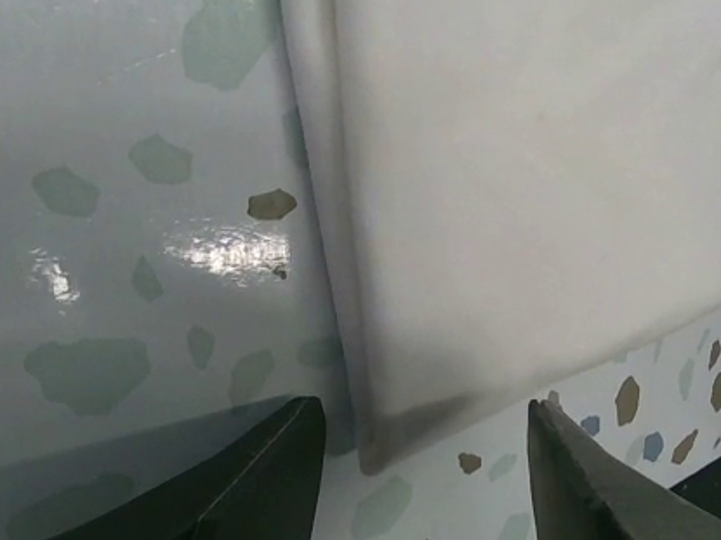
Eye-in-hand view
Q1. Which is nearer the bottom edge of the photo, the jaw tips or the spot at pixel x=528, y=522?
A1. The spot at pixel x=528, y=522 is closer to the bottom edge than the jaw tips.

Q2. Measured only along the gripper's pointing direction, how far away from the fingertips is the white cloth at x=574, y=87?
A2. Along where the gripper points, the separation between its tips and the white cloth is 7.1cm.

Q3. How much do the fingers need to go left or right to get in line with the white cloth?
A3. The off-center distance of the white cloth from the gripper centerline is 3.7cm right.

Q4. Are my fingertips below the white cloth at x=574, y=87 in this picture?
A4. Yes.

